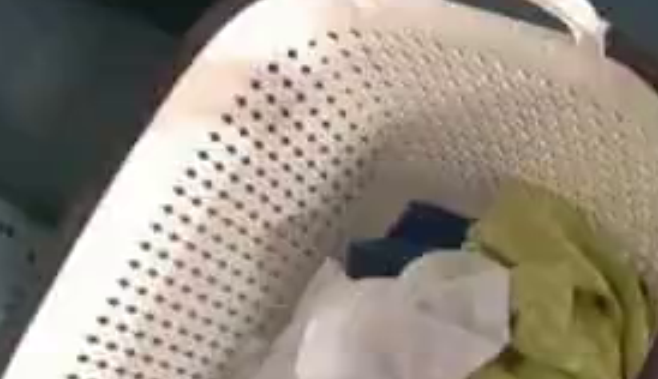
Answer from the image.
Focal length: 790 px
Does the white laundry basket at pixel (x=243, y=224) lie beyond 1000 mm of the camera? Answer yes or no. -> No
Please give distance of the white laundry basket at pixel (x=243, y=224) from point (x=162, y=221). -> About 62 mm
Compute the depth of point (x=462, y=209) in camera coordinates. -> About 548 mm
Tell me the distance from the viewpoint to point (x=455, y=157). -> About 537 mm
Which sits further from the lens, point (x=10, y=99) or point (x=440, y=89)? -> Point (x=10, y=99)
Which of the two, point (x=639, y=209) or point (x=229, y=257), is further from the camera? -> Point (x=229, y=257)
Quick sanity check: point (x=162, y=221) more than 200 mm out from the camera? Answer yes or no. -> Yes
